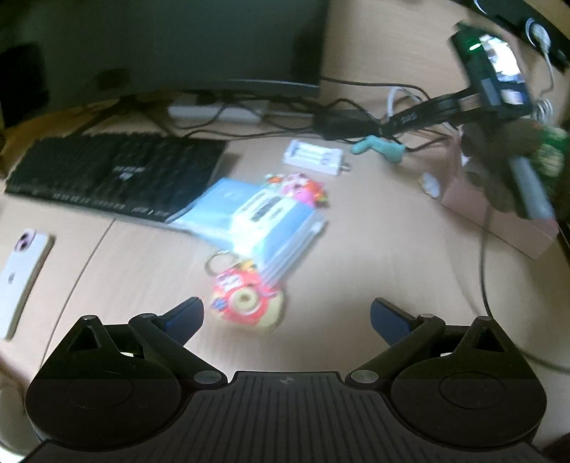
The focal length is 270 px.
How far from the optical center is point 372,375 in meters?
0.062

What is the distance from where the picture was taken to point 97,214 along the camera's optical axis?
0.254m

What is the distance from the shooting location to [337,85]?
40.2 cm

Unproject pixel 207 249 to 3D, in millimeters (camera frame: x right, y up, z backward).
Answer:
(-75, -9, -244)

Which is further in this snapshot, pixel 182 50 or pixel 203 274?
pixel 182 50

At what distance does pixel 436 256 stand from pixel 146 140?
36.7 centimetres

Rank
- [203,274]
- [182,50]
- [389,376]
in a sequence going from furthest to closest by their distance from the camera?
[182,50]
[203,274]
[389,376]

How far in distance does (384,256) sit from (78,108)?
1.920 feet

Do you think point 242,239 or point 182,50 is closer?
point 242,239

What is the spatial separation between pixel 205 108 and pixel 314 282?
13.11 inches

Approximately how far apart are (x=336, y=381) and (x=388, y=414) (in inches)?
0.68

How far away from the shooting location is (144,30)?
0.734ft

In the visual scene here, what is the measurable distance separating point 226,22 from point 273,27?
0.188 ft

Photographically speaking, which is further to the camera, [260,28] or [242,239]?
[260,28]

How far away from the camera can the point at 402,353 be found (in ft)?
0.230

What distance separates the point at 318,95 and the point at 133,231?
265 mm

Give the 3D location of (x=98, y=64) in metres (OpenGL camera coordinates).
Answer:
(-0.269, 0.248, -0.245)

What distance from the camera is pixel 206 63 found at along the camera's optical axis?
0.889 ft

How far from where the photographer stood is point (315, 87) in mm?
289

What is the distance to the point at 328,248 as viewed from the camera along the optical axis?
259 millimetres

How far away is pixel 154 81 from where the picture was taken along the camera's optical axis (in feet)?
0.927

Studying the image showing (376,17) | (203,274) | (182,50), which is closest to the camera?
(203,274)

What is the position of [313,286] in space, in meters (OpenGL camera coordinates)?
(0.021, -0.041, -0.231)
